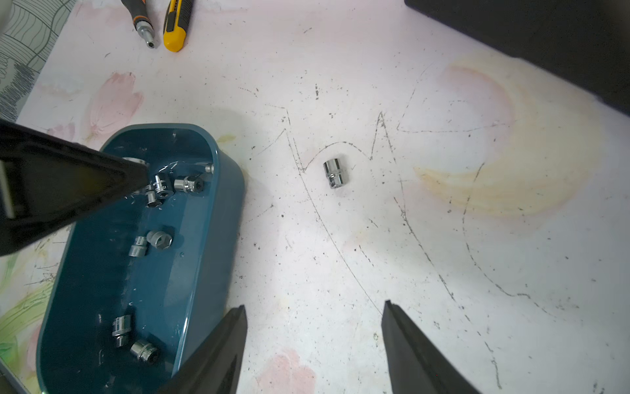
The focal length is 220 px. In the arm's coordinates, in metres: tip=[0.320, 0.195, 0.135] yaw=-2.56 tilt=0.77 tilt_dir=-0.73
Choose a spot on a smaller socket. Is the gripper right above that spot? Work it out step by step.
Smaller socket: at (145, 352)
Spot straight below the gripper: (344, 287)
Gap right in the image: about -0.211 m
Gap up in the image: about -0.066 m
Image right, in the arm's axes = (cos(yaw), sin(yaw)) = (cos(-2.56), sin(-2.56)) = (-0.836, -0.549)
Image up, in the arm's axes = (-sin(yaw), cos(yaw)) = (0.549, -0.836)
Move = gap right * image right + gap up * image up = -0.211 * (-0.836, -0.549) + (-0.066) * (0.549, -0.836) = (0.140, 0.171) m
New position = tip + move = (0.320, 0.195) + (0.140, 0.171) = (0.460, 0.366) m
Distance to move = sqrt(0.140^2 + 0.171^2) = 0.221 m
Lined up (within 0.02 m)? 0.221 >= 0.02, so no
